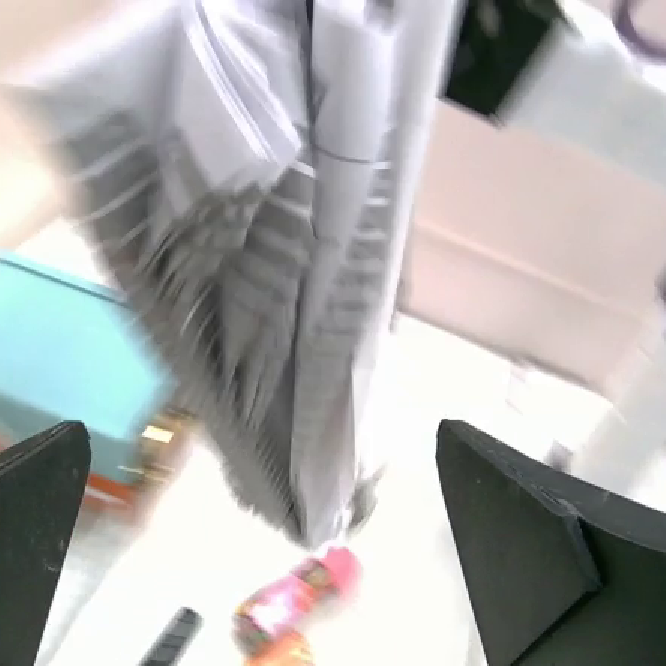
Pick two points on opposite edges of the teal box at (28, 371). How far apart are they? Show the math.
Real size ≈ 17.7 cm
Opposite edges: (3, 440), (64, 274)
Size in pixels = √((64 - 3)² + (440 - 274)²) = 177 px
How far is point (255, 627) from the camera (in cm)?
51.1
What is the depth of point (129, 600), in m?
0.545
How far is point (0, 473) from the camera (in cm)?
10.7
